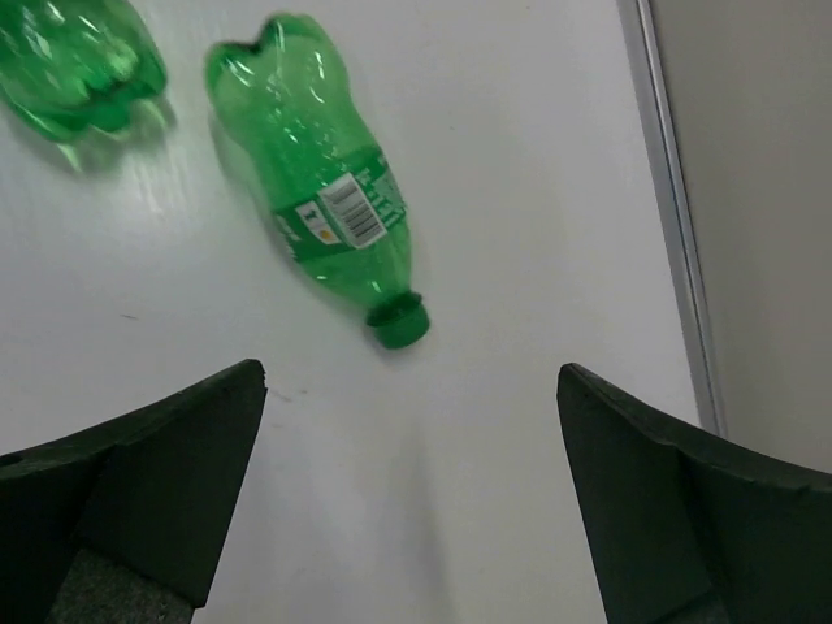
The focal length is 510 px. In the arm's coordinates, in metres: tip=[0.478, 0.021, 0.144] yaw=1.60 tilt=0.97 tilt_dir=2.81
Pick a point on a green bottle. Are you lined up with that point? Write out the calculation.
Green bottle: pixel (278, 90)
Going straight down, the gripper lands at: (300, 347)
Gap right in the image ~ -0.023 m
Gap up in the image ~ 0.110 m
Image right, in the arm's axes = (cos(yaw), sin(yaw)) = (cos(1.60), sin(1.60)) = (-0.029, 1.000)
Image up, in the arm's axes = (-sin(yaw), cos(yaw)) = (-1.000, -0.029)
Move = gap right * image right + gap up * image up = -0.023 * (-0.029, 1.000) + 0.110 * (-1.000, -0.029) = (-0.109, -0.026) m
Target = tip + move = (0.478, 0.021) + (-0.109, -0.026) = (0.369, -0.005) m
Distance to move = sqrt((-0.109)**2 + (-0.026)**2) = 0.112 m
Lined up (within 0.02 m)? 0.112 >= 0.02, so no
